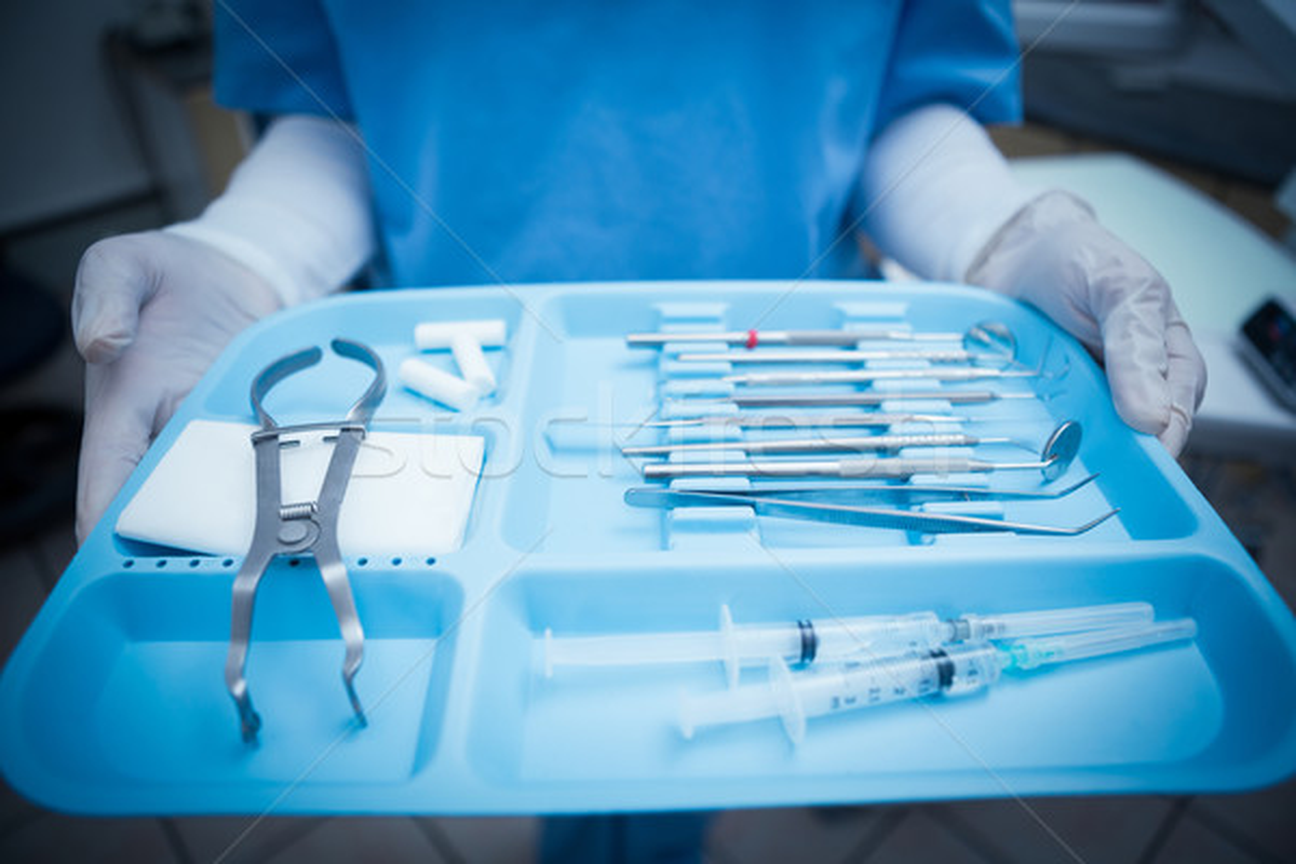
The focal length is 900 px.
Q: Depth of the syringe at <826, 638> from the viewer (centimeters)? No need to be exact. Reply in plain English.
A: In this image, the depth of the syringe at <826, 638> is roughly 24 cm.
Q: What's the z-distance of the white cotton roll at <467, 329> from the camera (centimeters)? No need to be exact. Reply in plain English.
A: The range from the camera to the white cotton roll at <467, 329> is 32 cm.
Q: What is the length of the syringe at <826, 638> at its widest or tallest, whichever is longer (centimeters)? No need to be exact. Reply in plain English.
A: The estimated length of the syringe at <826, 638> is 16 cm.
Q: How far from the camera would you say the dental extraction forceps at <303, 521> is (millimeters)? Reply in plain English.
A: The dental extraction forceps at <303, 521> has a depth from the camera of 242 mm.
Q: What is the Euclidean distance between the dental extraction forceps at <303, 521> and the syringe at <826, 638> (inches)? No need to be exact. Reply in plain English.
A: The 3D distance between the dental extraction forceps at <303, 521> and the syringe at <826, 638> comes to 6 in.
